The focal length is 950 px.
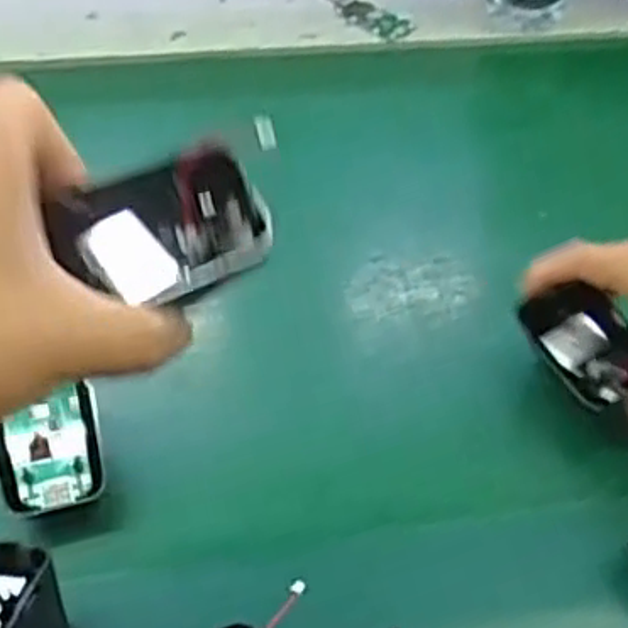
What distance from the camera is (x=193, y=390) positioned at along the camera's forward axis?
0.507 meters

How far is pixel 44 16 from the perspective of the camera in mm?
736

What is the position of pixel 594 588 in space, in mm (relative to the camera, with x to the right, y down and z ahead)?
(139, 136, 451)

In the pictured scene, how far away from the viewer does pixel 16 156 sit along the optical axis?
26.4 cm

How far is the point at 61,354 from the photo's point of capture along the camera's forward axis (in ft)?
0.809

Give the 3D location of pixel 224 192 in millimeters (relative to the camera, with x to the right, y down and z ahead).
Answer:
(-27, -37, 306)

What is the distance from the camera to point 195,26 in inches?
28.75

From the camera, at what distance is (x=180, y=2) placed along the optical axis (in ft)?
2.481

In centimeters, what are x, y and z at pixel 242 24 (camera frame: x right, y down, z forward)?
(-4.9, -21.1, 73.0)

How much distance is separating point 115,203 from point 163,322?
0.051 m

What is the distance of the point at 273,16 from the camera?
73.3cm

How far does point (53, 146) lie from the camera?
28.8 centimetres

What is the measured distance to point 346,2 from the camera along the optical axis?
29.16 inches
